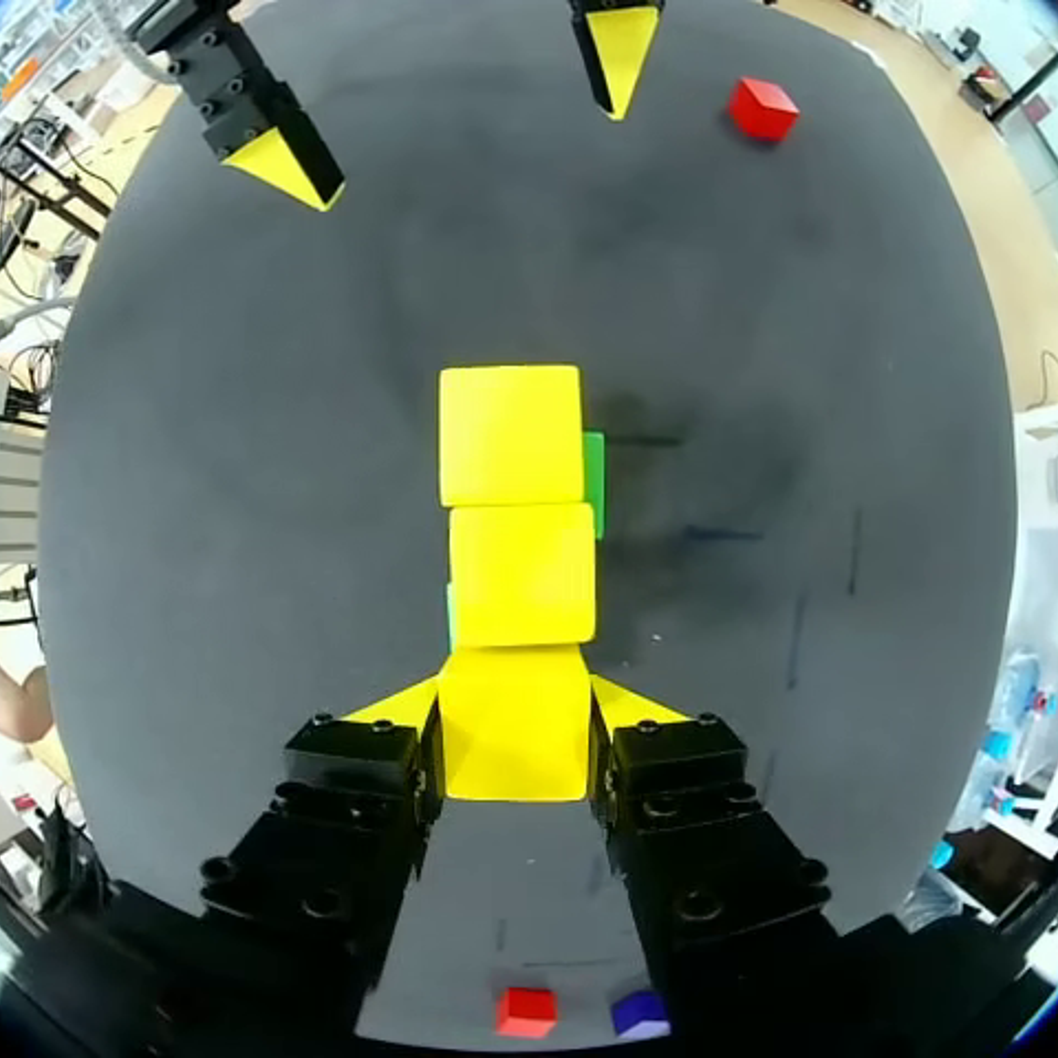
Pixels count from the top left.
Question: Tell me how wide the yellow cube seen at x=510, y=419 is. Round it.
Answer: about 3 cm

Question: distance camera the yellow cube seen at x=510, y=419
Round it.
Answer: about 10 cm

